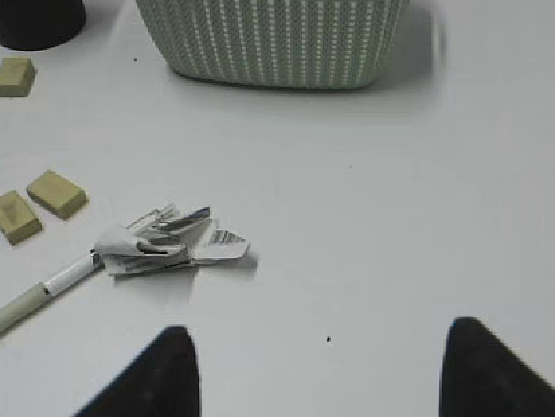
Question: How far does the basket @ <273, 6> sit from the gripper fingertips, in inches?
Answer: 14.4

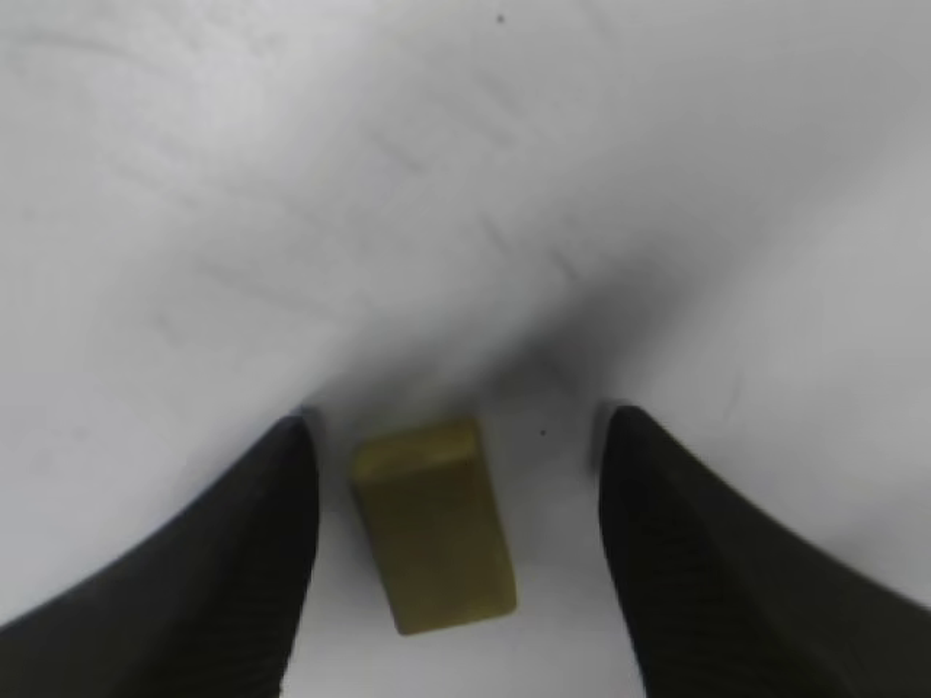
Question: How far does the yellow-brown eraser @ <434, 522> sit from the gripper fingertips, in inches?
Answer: 0.4

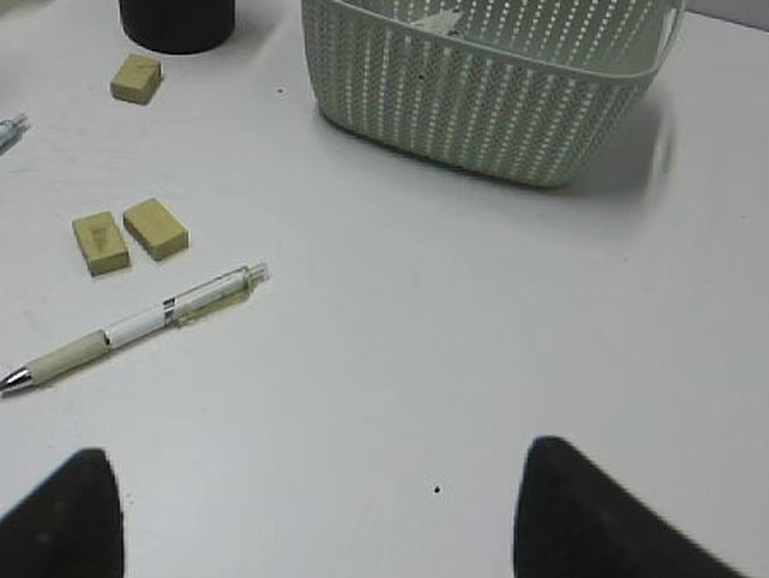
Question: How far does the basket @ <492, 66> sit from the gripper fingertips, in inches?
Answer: 14.5

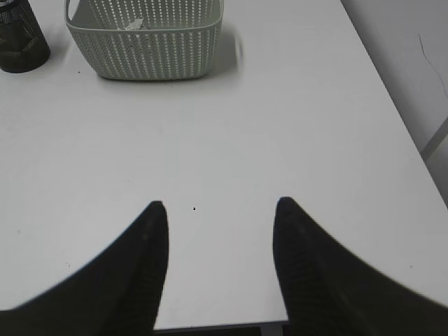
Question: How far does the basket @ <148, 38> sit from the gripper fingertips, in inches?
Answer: 14.4

